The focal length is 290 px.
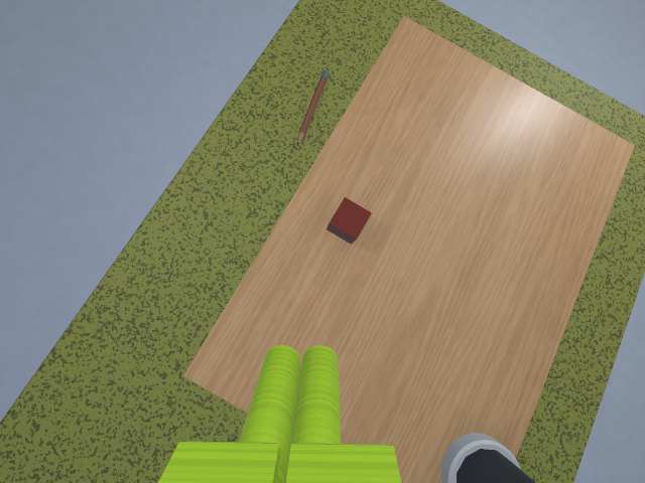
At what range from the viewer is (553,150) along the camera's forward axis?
428 millimetres

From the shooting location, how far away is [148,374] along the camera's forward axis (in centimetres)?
34.0

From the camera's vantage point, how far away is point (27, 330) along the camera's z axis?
1.004 m

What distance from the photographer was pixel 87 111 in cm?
114.1

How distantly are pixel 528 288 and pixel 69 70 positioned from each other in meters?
1.664

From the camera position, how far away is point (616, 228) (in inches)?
16.48

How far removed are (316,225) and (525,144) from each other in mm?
328

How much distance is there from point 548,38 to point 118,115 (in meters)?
1.925

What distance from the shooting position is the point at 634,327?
3.881 ft

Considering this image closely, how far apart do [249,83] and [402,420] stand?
0.482 meters

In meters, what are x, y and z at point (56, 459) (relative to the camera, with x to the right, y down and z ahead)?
(-0.289, 0.238, 0.320)

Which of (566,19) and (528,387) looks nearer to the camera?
(528,387)

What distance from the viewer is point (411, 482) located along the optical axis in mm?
343

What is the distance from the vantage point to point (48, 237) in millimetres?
1057

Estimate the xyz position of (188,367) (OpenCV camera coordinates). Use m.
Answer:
(-0.156, 0.148, 0.343)

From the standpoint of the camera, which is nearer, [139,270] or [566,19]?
[139,270]

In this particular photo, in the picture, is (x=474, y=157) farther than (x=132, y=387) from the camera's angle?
Yes
